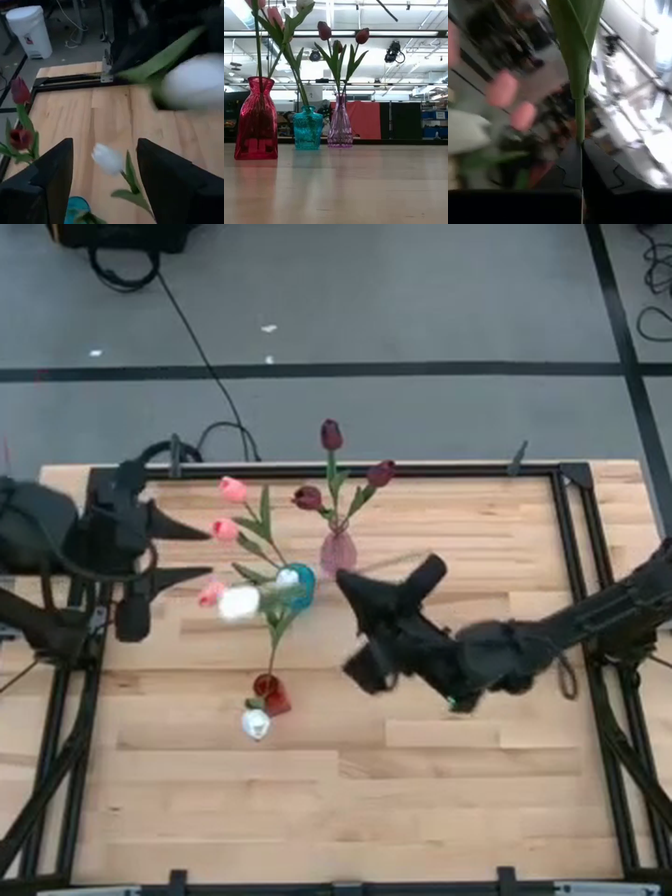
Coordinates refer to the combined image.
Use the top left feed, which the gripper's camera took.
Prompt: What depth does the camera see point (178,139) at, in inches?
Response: roughly 23.8 in

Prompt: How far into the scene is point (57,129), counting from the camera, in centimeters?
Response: roughly 68.4 cm

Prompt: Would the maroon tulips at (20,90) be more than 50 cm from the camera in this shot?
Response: no

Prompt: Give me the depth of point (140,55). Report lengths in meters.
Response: roughly 0.251 m

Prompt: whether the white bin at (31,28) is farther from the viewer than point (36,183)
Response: yes

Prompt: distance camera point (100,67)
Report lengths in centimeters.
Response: roughly 87.9 cm

